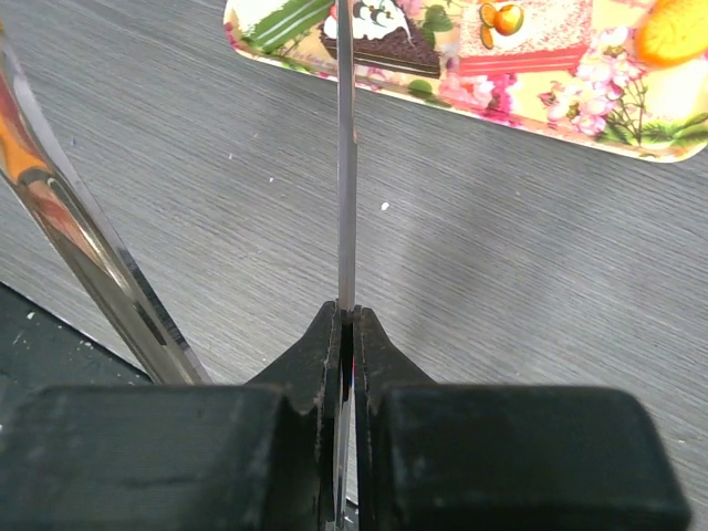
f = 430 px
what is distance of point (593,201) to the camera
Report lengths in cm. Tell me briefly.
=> Point (593,201) is at a depth of 25.3 cm.
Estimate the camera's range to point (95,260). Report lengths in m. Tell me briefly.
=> The distance from the camera to point (95,260) is 0.106 m.
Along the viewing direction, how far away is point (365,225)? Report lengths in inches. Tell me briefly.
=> The distance from the camera to point (365,225) is 11.1 in.
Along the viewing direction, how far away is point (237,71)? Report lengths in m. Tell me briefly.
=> The estimated depth of point (237,71) from the camera is 0.295 m.
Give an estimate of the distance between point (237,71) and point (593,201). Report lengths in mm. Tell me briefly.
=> Straight-line distance, point (237,71) to point (593,201): 244 mm.
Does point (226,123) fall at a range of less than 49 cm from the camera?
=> yes
